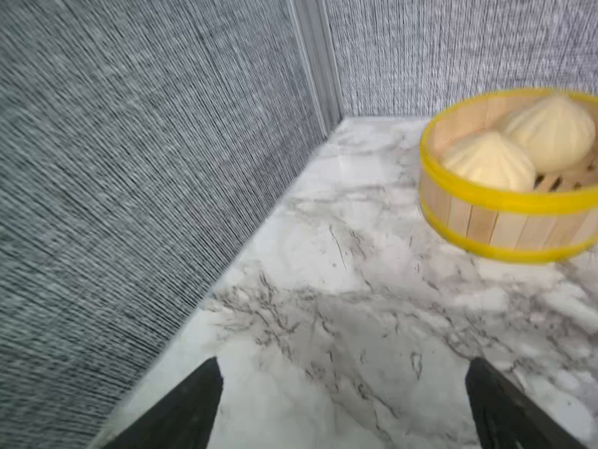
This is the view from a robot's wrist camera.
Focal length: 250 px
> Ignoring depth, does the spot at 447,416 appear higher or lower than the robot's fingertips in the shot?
The spot at 447,416 is lower in the shot.
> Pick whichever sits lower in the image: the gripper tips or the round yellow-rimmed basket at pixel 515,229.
The gripper tips are lower in the image.
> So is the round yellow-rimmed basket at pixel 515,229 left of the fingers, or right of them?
Right, as far as I can tell.
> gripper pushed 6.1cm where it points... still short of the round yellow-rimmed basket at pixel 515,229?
yes
